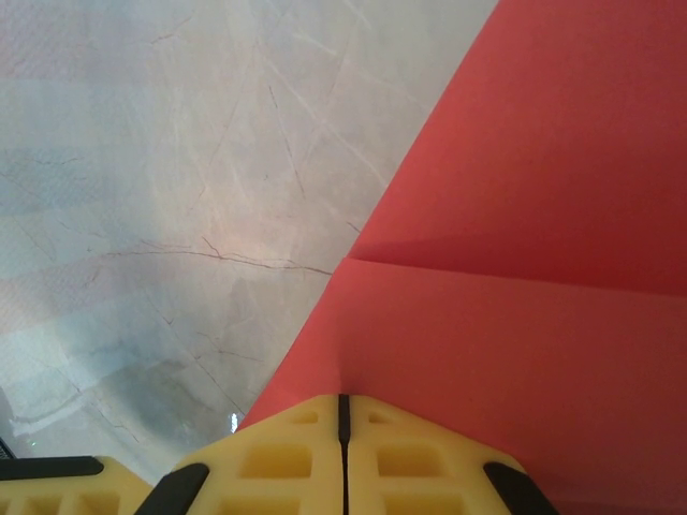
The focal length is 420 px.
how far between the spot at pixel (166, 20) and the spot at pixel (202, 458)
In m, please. 0.094 meters.
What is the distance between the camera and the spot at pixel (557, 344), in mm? 62 millimeters.
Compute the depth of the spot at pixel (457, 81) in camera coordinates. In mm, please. 63 millimeters.
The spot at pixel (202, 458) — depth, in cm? 6.4 centimeters.
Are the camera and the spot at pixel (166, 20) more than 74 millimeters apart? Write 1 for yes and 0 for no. 1
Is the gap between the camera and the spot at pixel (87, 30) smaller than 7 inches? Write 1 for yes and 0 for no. 1
